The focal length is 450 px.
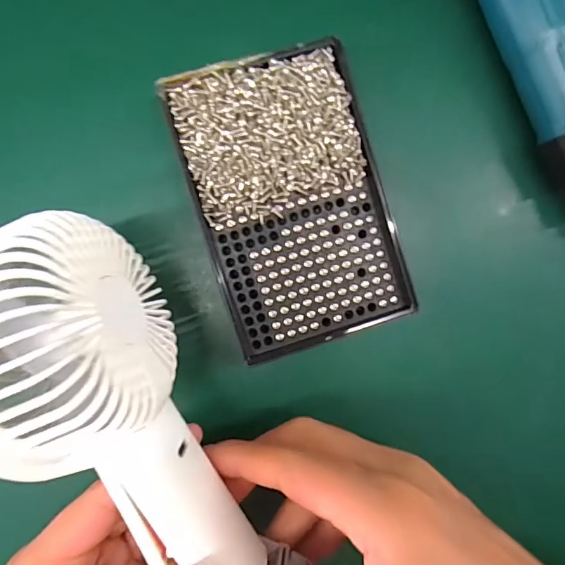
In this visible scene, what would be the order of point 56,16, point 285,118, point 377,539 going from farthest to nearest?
point 56,16, point 285,118, point 377,539

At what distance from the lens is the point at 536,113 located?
0.226m

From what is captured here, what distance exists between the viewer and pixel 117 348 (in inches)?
5.85

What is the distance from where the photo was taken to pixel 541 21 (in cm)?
20.9

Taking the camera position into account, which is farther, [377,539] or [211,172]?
[211,172]

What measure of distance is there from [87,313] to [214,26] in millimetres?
317

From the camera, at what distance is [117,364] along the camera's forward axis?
150 millimetres

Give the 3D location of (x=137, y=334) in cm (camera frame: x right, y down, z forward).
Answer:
(-5.2, 1.8, 16.0)

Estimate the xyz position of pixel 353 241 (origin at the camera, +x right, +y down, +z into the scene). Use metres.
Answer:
(0.035, -0.020, 0.224)

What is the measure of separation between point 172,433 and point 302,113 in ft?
0.495

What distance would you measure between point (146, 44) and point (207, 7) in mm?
58

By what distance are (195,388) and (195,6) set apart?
0.983 feet

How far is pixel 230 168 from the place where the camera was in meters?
0.212

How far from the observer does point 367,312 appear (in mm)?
226

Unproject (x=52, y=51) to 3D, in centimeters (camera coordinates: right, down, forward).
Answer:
(-16.7, -16.8, 32.6)

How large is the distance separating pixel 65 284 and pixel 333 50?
0.161 meters

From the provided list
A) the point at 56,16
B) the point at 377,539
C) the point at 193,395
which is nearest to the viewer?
the point at 377,539

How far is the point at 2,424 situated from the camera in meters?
0.127

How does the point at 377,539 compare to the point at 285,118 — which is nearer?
the point at 377,539

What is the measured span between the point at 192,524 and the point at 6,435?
73mm

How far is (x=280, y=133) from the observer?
8.32 inches

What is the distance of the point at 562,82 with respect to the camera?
21.2 centimetres

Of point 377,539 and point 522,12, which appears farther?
point 522,12
